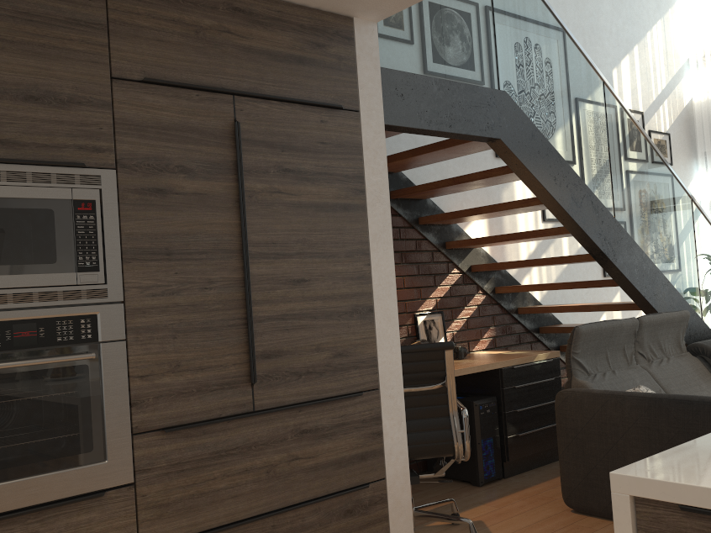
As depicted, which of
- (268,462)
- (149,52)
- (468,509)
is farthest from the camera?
(468,509)

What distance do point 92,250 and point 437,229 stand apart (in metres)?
3.24

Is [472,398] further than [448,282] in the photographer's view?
No

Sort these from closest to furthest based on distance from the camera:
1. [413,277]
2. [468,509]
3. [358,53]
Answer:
[358,53], [468,509], [413,277]

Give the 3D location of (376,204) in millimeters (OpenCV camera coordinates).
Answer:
(87, -259, 3119)

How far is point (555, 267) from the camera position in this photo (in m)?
6.15

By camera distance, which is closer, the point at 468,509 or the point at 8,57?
the point at 8,57

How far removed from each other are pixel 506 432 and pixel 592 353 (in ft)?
2.91

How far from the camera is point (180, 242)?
8.35ft

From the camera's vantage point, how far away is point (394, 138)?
200 inches

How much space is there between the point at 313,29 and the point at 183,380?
4.81 feet

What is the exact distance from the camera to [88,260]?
92.3 inches

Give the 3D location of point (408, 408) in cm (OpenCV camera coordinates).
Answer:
(25, 67, 354)

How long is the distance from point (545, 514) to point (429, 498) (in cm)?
74

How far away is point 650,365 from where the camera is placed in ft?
14.5

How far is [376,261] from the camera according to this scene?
3.10 m

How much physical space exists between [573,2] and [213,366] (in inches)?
213

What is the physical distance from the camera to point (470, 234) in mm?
5508

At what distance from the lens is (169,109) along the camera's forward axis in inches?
101

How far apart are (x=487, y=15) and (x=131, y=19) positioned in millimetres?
2153

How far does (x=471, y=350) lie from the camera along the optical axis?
543 cm

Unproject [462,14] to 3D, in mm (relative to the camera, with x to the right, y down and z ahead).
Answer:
(559, -1312, 3866)
